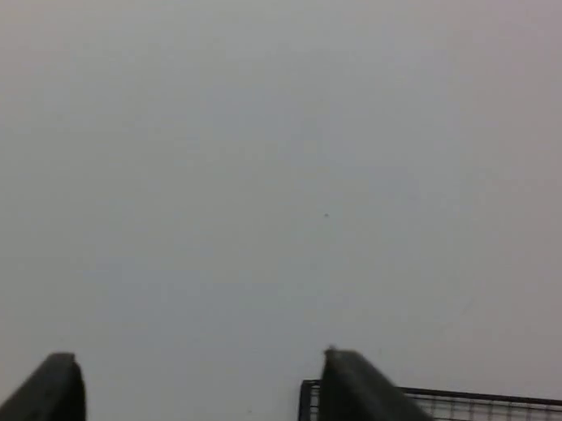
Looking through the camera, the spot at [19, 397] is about 3.7 inches away.
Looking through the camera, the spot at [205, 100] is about 20.2 inches away.
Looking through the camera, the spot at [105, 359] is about 20.3 inches away.
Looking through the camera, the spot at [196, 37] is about 20.1 inches away.
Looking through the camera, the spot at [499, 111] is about 21.0 inches away.
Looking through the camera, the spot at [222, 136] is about 20.3 inches away.
